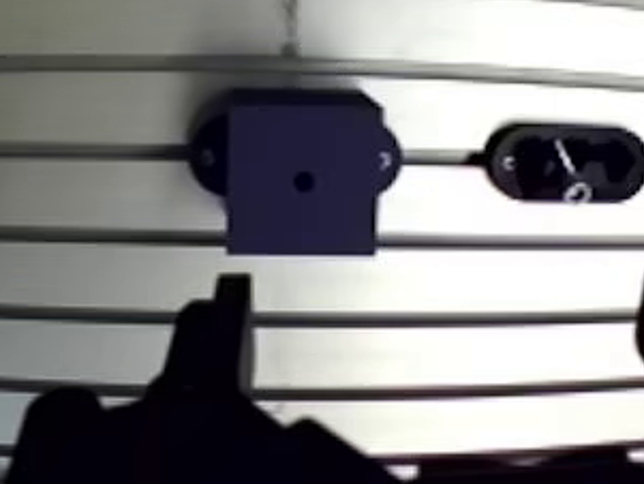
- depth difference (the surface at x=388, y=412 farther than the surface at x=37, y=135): 7 centimetres.
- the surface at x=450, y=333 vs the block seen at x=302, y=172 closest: The block seen at x=302, y=172.
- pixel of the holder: x=563, y=165
